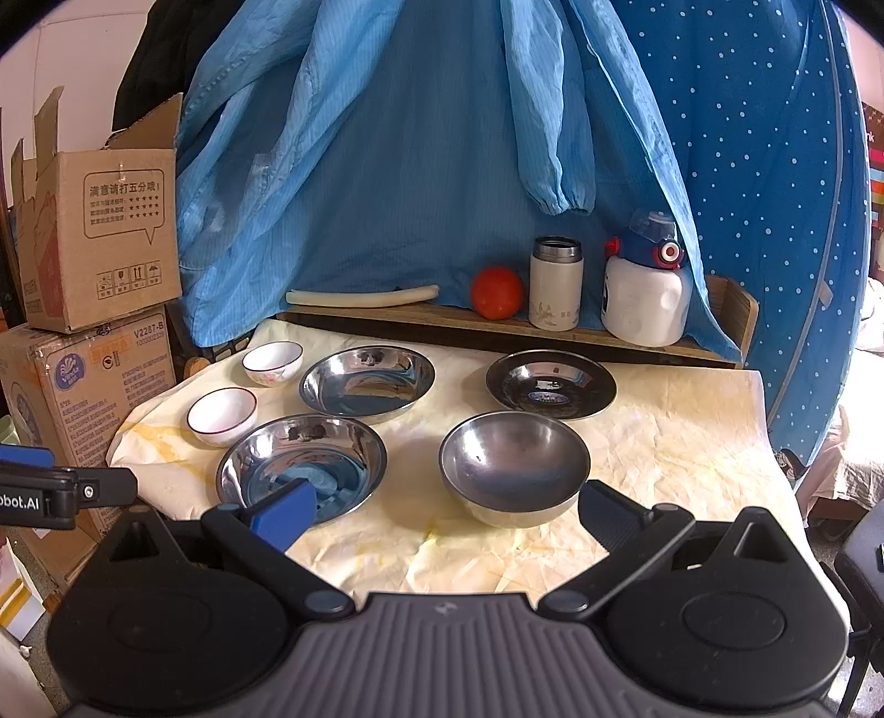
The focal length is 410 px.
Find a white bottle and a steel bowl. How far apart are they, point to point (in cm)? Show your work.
White bottle: pixel (647, 288), depth ≈ 41.1 cm
Steel bowl: pixel (514, 467), depth ≈ 37.1 cm
Gap in the image plane ≈ 24.6 cm
Depth gap = 41.1 - 37.1 = 4.0 cm
Total distance = √(gap in the image plane² + depth gap²) = √(24.6² + 4.0²) = 24.9 cm
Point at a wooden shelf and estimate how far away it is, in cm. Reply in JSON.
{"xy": [589, 338], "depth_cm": 48.9}
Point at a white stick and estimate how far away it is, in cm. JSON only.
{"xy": [361, 297], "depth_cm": 58.1}
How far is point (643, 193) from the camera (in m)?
0.431
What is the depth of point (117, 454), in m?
0.345
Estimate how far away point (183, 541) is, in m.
0.074
